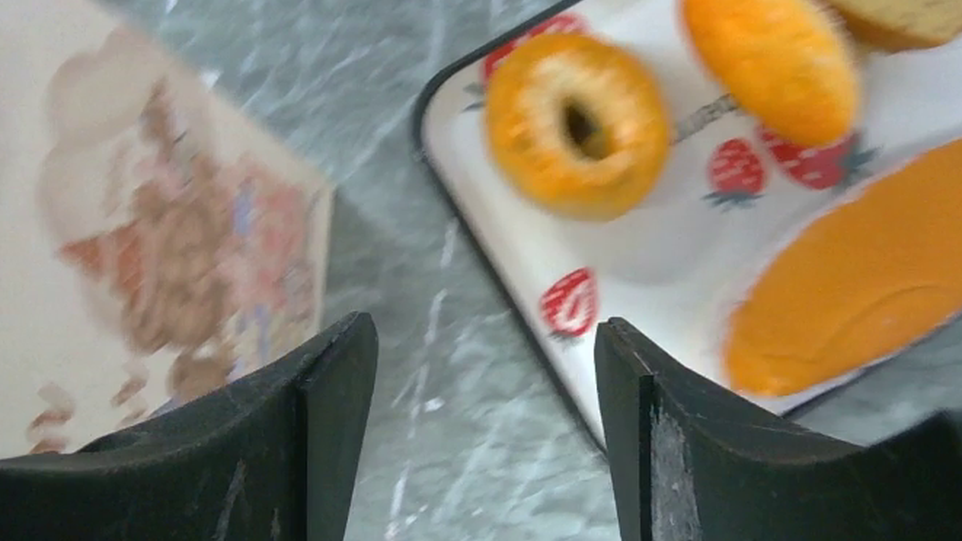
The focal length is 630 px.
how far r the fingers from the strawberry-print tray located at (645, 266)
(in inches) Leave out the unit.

8.5

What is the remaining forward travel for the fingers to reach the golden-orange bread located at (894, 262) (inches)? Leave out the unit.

4.1

